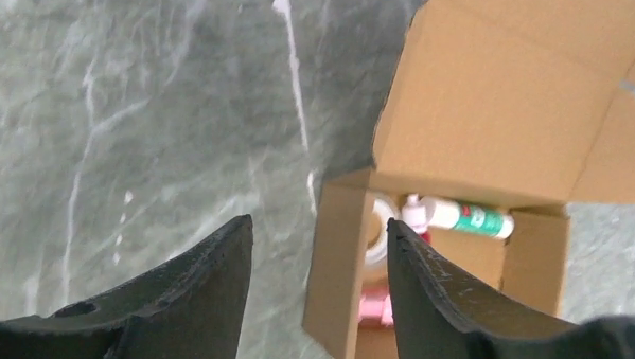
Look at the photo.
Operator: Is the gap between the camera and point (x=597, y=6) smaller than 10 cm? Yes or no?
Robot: no
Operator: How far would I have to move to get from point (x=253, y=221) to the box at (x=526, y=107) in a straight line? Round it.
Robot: 17 cm
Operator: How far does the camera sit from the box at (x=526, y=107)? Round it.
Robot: 27 cm
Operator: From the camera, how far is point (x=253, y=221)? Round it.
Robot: 26 cm
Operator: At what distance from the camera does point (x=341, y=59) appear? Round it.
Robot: 28 cm
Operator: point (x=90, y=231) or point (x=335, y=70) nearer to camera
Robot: point (x=90, y=231)
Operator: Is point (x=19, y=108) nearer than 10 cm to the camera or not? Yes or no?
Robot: no
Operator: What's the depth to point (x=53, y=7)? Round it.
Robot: 21 cm
